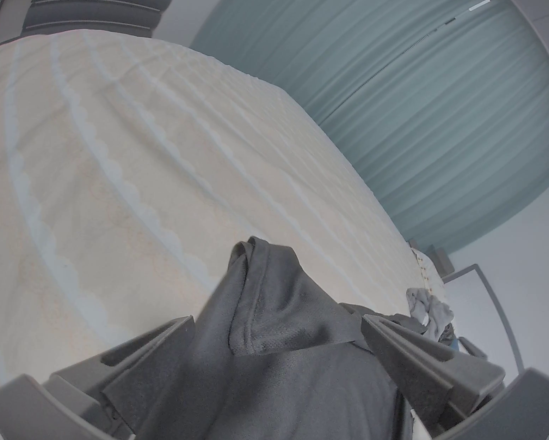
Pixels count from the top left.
Say the depth of pixel [163, 175].
(A) 2.5 inches (B) 1.5 inches (C) 3.9 inches (D) 6.3 inches
Answer:
(D) 6.3 inches
distance camera pixel [171, 188]
(A) 6.3 inches (B) 3.7 inches
Answer:
(A) 6.3 inches
How distant is pixel [322, 119] from pixel [163, 175]?
(A) 24.8 inches (B) 16.4 inches (C) 57.1 inches (D) 37.7 inches
Answer:
(C) 57.1 inches
please estimate depth for pixel [401, 368]
(A) 3.9 inches (B) 1.9 inches
Answer:
(B) 1.9 inches
